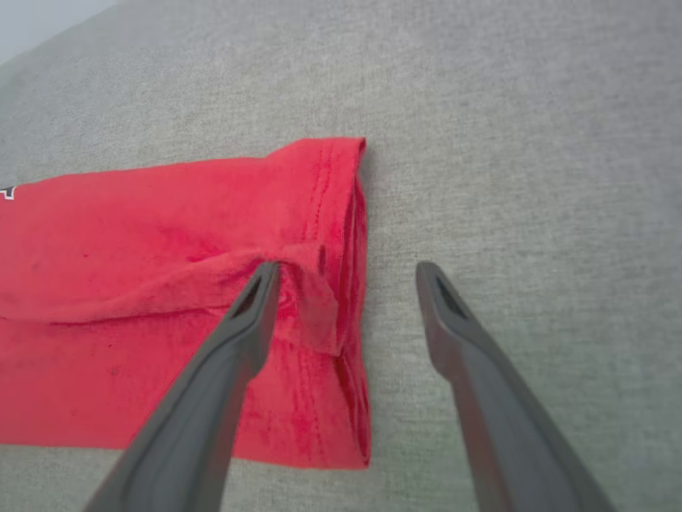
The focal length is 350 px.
lens-to-spot at x=530, y=355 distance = 0.11m
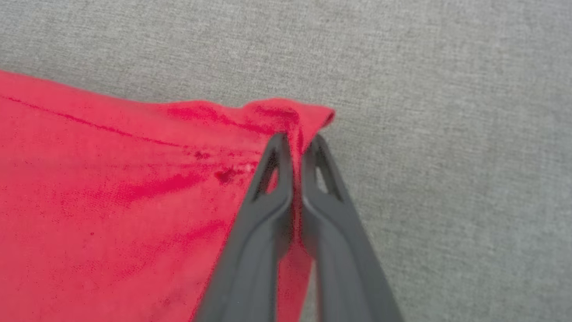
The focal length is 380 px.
lens-to-spot at x=48, y=52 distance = 0.21m
